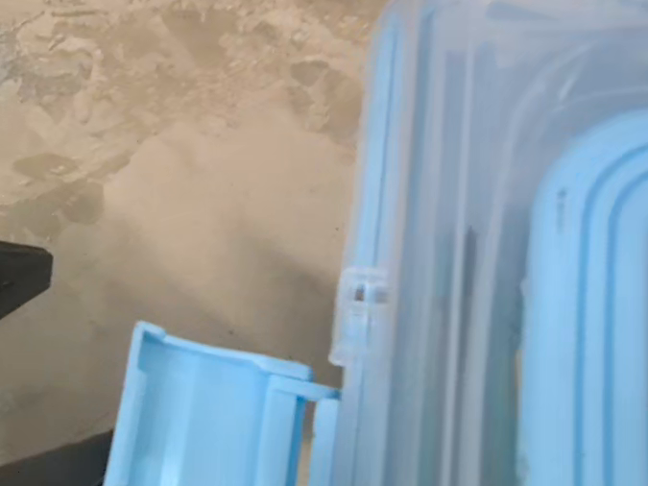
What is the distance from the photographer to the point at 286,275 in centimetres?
24.9

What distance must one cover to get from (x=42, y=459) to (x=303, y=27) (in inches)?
8.39

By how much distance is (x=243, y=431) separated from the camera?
0.520ft

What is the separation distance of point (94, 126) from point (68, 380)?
4.16 inches

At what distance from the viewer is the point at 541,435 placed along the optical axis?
0.107 meters

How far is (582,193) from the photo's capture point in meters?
0.118

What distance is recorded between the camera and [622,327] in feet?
0.373

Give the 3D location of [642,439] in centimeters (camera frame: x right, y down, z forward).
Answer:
(4.8, 2.9, 10.9)

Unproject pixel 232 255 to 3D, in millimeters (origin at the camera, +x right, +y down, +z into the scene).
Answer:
(-37, 5, 252)

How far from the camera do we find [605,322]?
11.3cm

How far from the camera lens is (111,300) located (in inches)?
9.65

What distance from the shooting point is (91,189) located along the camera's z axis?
26.4 cm

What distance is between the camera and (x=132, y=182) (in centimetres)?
26.5

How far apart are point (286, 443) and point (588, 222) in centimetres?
8.2

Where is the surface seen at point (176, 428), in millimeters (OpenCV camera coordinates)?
(-37, 43, 154)

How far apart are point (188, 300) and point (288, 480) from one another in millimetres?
105
